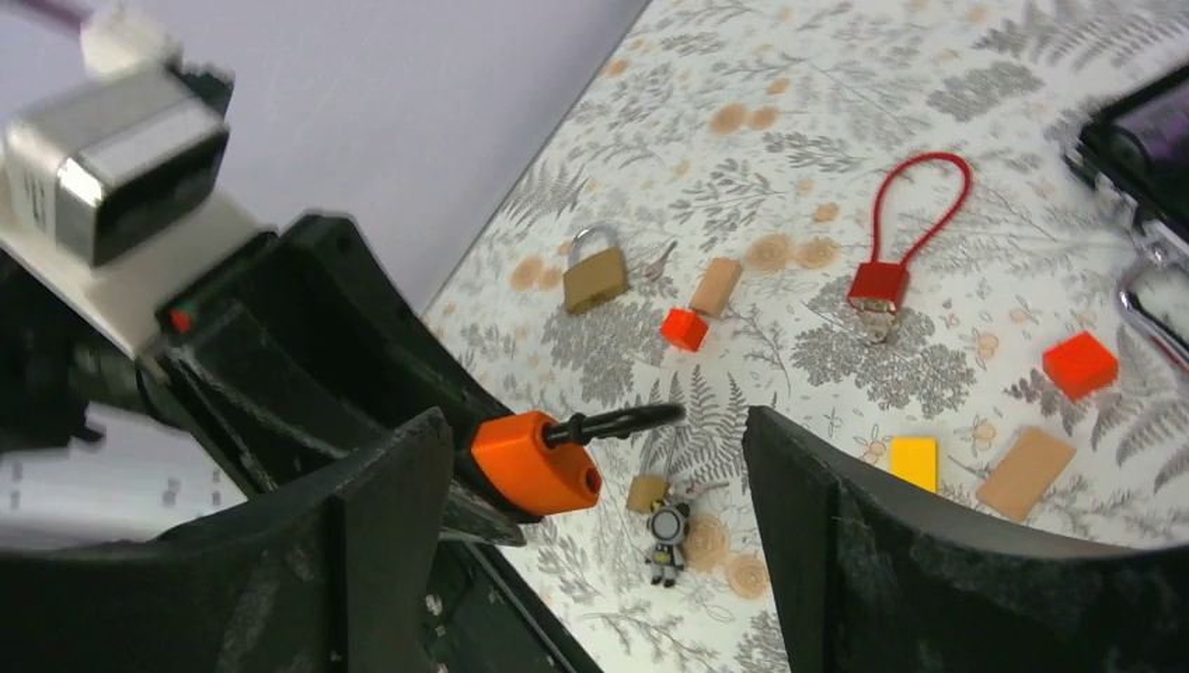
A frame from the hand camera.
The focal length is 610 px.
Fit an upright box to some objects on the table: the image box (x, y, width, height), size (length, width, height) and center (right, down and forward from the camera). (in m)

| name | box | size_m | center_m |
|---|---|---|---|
| orange cube | [1043, 332, 76, 69] | [0.028, 0.026, 0.025] | [0.270, 0.019, 0.332] |
| small toy figure | [645, 499, 46, 88] | [0.057, 0.026, 0.020] | [0.053, 0.146, 0.425] |
| orange cube | [660, 308, 48, 44] | [0.029, 0.025, 0.027] | [0.075, -0.003, 0.497] |
| brass padlock | [562, 224, 66, 90] | [0.080, 0.067, 0.016] | [0.002, -0.064, 0.599] |

